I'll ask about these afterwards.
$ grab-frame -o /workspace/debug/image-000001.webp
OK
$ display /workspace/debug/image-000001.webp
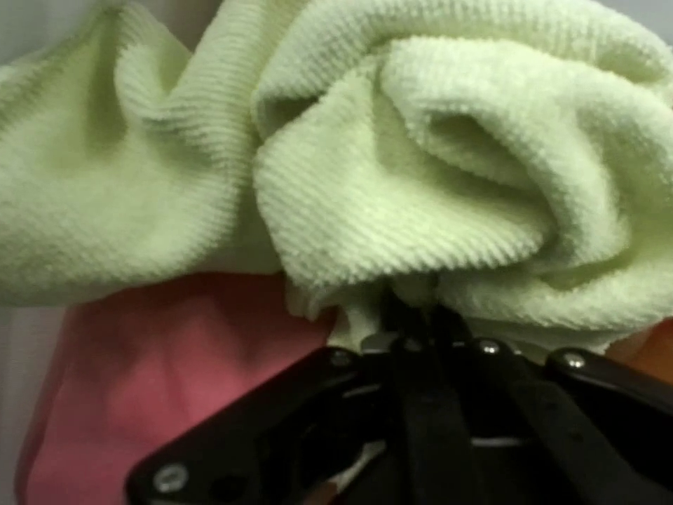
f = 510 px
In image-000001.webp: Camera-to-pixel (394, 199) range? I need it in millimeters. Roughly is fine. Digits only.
116
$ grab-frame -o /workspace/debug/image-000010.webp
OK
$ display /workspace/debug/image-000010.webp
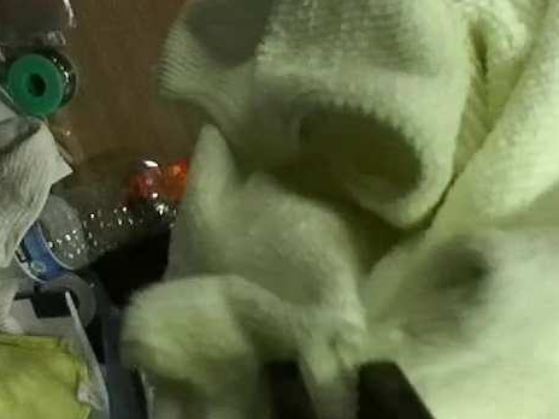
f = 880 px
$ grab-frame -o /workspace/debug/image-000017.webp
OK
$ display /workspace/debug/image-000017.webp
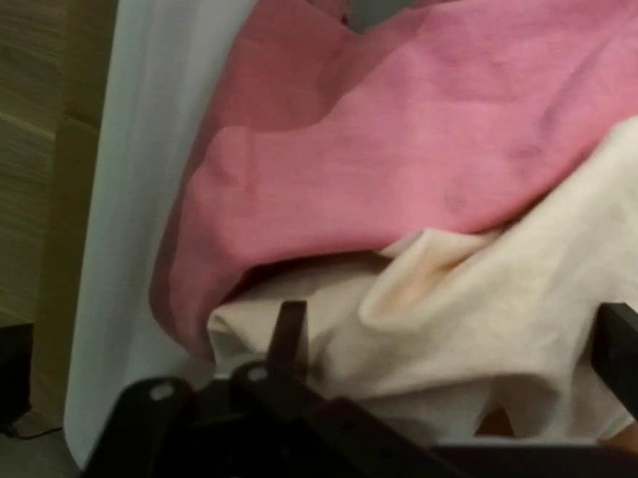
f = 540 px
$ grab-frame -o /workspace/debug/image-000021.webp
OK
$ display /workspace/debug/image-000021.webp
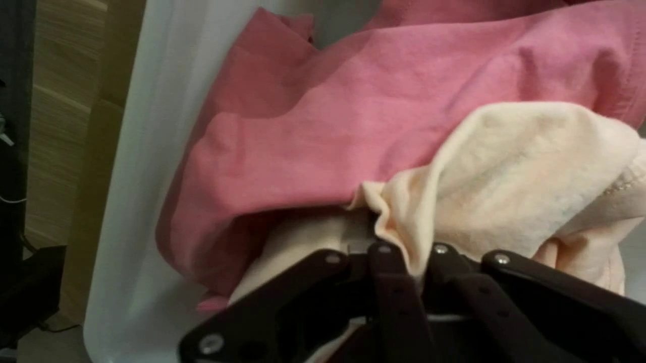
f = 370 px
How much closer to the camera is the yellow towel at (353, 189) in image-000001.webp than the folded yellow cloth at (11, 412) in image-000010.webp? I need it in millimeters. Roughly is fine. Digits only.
677
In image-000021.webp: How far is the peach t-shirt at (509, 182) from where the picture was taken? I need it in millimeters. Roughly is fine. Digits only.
146
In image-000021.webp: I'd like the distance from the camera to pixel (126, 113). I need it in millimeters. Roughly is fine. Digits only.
166
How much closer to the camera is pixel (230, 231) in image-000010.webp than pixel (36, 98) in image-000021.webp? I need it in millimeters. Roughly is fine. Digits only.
418
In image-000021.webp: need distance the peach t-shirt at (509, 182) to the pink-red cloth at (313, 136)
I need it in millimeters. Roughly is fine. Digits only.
81
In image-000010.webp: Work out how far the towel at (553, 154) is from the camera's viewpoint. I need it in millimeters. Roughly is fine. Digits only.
188
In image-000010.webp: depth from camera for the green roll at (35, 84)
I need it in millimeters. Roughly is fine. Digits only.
719
